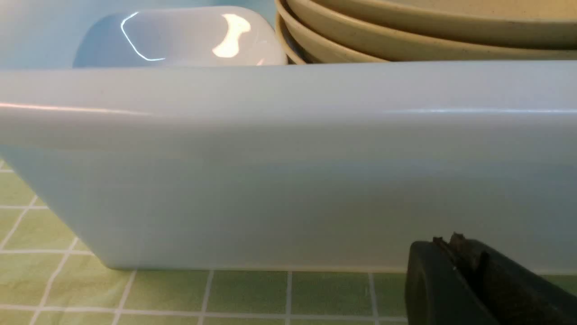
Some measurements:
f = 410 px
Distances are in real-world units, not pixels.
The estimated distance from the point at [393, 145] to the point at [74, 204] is 15.2 cm.
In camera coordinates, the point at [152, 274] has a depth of 24.9 cm.
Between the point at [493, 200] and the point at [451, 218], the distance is 2.1 cm.
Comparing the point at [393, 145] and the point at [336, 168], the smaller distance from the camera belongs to the point at [393, 145].
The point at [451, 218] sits 18.9 cm from the camera.
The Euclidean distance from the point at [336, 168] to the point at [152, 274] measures 14.9 cm.
